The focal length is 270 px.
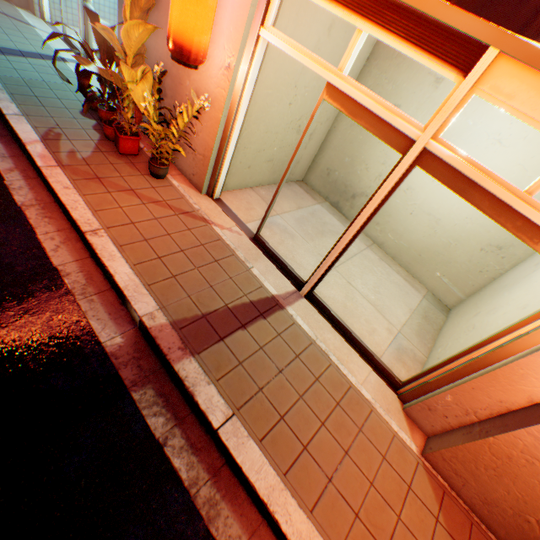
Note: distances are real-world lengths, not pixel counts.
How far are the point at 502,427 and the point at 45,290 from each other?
15.6ft

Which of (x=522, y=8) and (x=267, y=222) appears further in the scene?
(x=267, y=222)

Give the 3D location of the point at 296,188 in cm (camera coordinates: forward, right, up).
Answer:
(644, 63, 194)

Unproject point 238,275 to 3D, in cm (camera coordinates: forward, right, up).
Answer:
(385, -45, -8)

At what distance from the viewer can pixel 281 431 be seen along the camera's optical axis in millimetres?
2688

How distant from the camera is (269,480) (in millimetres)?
2379

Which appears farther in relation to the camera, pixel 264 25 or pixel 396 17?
pixel 264 25

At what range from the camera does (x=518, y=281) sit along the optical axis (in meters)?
3.96

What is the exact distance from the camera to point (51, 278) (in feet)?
9.84

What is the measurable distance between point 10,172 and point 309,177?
5.54m

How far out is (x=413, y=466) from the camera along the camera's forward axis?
2.99 m

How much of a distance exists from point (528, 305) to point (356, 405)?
2289 millimetres

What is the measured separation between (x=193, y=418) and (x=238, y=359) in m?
0.71

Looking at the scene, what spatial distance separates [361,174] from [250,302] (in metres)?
4.06

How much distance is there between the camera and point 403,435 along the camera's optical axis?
3195 mm

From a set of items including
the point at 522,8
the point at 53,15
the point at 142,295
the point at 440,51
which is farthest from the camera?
the point at 53,15

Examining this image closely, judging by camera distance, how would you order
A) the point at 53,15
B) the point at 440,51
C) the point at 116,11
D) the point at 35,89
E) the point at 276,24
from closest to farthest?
the point at 440,51 < the point at 276,24 < the point at 35,89 < the point at 53,15 < the point at 116,11

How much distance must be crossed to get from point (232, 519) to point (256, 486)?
12.4 inches

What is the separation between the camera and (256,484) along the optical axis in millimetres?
2320

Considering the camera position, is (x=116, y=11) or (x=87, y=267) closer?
(x=87, y=267)

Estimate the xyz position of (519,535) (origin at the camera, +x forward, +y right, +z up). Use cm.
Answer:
(265, 245, -261)

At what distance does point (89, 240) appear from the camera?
3273mm

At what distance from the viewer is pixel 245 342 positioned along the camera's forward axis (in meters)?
3.19
